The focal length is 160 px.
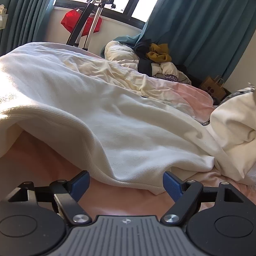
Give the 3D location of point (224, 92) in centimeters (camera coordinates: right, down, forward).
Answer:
(117.2, -45.1, 157.8)

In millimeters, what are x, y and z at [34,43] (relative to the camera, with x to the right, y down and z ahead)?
(-359, -334, 451)

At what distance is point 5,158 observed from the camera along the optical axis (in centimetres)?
13.5

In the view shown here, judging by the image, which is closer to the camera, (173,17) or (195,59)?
(173,17)

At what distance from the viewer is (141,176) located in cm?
19.9

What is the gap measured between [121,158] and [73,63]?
0.36m

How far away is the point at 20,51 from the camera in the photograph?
1.189 ft

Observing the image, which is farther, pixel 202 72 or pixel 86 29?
pixel 202 72

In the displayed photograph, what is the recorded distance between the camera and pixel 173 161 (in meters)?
0.23

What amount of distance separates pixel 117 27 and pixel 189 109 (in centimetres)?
132.5

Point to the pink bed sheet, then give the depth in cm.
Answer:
(42,158), 16.8 cm

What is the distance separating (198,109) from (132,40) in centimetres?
104.8

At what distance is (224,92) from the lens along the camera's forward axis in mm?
1581

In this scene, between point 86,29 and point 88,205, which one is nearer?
point 88,205

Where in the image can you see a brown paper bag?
(213, 87)

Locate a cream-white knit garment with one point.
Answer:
[84, 108]

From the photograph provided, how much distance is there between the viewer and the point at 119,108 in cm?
34.9

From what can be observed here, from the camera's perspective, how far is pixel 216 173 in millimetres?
298

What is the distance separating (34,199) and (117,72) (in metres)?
0.52

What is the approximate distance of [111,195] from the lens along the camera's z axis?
177mm
